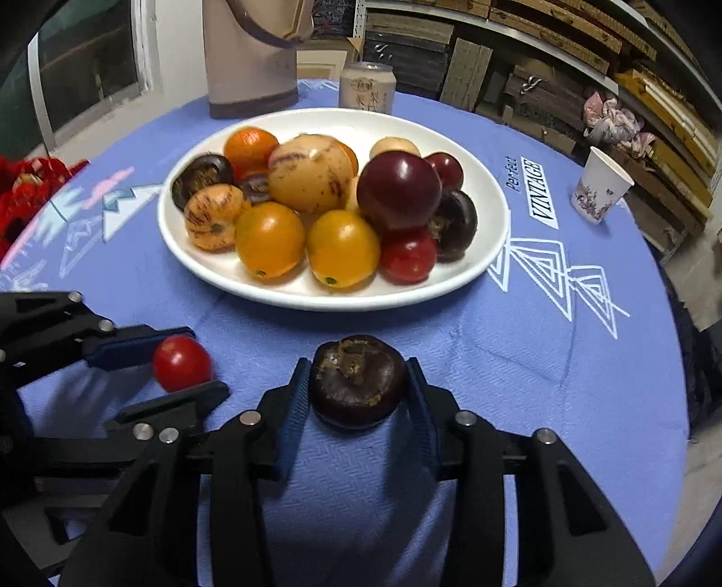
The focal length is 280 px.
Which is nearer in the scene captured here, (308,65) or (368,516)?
(368,516)

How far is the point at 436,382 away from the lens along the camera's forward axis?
5.15 inches

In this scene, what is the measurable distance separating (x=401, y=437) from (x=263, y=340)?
83 millimetres

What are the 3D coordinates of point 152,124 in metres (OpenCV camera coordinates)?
(-0.383, -0.322, 0.333)

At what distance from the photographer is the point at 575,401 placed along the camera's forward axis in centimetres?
12.3

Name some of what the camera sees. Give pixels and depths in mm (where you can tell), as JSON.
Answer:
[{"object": "plate", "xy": [189, 253]}, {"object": "paper cup", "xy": [600, 185]}, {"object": "dark brown wrinkled fruit", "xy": [358, 379], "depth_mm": 105}, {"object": "can", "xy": [367, 86], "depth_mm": 233}]

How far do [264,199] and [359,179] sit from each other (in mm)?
71

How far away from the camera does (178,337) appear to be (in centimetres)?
10.5

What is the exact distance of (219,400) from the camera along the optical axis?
0.110 metres

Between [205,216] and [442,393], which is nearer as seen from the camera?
[442,393]

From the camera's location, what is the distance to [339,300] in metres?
0.110

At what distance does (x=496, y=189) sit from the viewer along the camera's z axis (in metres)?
0.184

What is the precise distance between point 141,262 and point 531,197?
0.383 m

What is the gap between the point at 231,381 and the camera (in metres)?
0.122

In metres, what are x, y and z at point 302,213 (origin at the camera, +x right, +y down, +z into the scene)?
(-0.028, -0.043, 0.136)

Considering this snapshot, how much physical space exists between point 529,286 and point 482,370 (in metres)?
0.084

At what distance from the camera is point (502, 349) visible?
143 mm

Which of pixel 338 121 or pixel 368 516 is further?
pixel 338 121
